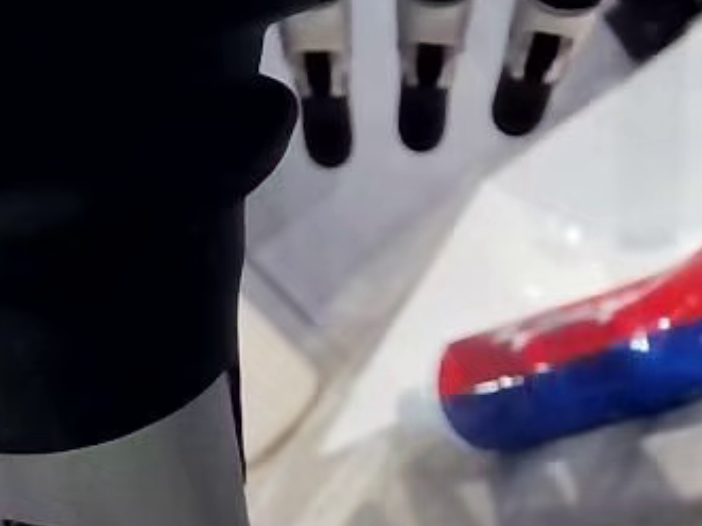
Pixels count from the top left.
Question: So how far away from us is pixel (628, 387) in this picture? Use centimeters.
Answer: About 16 cm.

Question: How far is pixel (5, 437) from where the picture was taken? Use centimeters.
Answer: It's 7 cm away.

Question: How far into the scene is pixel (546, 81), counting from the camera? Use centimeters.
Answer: Pixel (546, 81) sits about 13 cm away.

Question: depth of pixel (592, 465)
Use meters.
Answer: Pixel (592, 465) sits about 0.17 m away.

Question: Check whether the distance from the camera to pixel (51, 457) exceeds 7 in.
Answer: no

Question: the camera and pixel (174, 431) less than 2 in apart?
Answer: no

